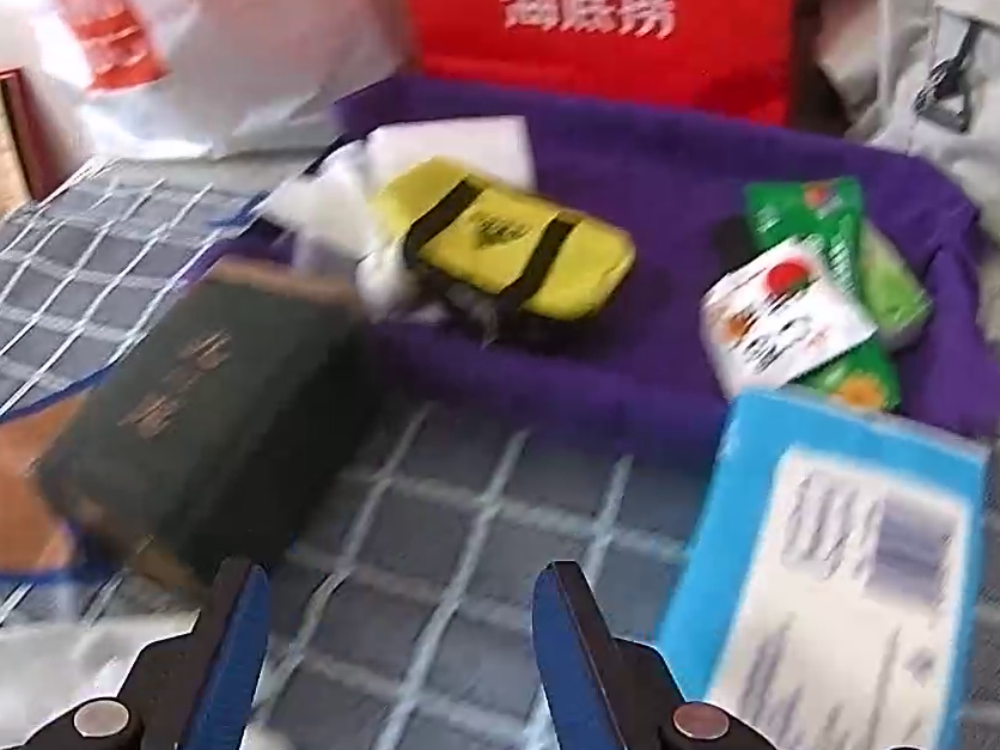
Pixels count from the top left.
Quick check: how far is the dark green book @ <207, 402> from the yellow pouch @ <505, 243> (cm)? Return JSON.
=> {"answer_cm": 14.6}
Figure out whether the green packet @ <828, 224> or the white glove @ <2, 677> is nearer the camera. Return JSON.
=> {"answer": "white glove"}
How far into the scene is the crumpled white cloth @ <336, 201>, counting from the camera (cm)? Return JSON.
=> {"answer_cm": 34.4}
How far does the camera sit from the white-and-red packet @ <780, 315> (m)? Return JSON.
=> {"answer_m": 0.272}
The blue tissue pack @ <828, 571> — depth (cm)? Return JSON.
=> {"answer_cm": 16.7}
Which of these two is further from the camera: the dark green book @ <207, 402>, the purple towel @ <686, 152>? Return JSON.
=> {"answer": "purple towel"}
